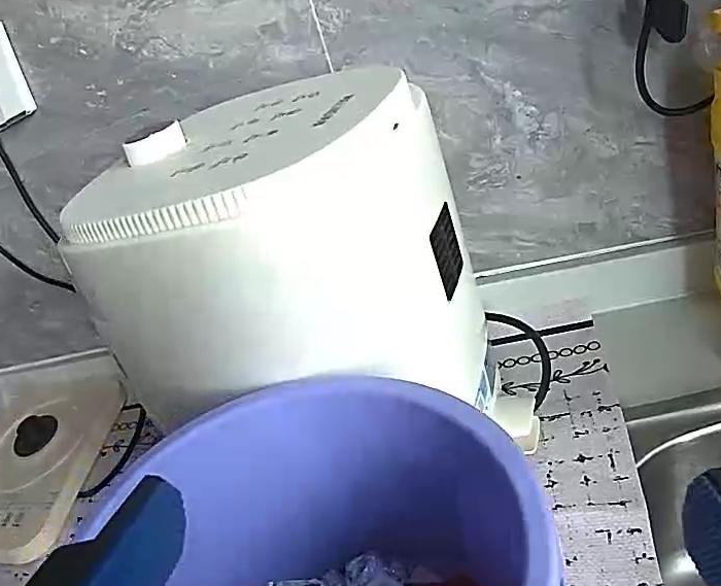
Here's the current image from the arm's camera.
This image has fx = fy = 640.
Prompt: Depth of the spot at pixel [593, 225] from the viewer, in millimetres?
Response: 493 mm.

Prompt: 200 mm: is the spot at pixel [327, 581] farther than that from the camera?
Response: Yes.

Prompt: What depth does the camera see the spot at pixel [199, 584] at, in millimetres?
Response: 287 mm.

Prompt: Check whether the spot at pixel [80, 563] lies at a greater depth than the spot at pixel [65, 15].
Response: No.

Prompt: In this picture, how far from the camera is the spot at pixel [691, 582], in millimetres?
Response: 416 mm.

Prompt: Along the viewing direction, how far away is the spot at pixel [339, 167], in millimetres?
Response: 265 mm.

